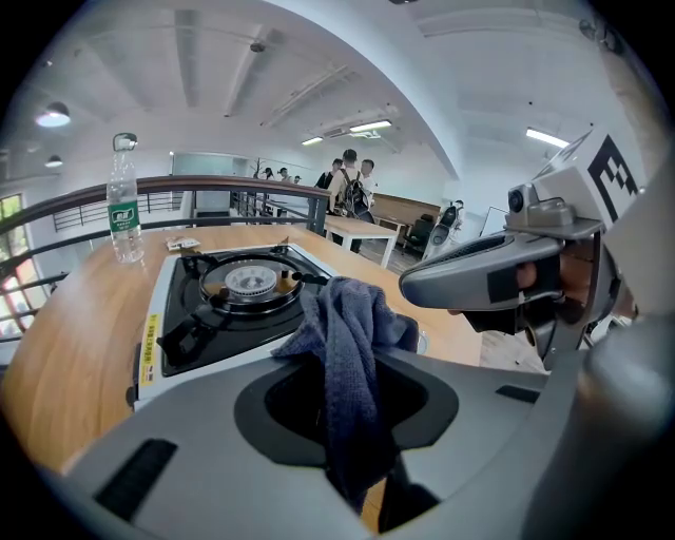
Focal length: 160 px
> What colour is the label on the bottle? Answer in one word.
Green
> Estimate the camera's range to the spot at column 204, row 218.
I'd say 663 millimeters.
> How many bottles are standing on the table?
There is one bottle on the table.
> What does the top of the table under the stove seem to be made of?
The table top seems to be made of wood.
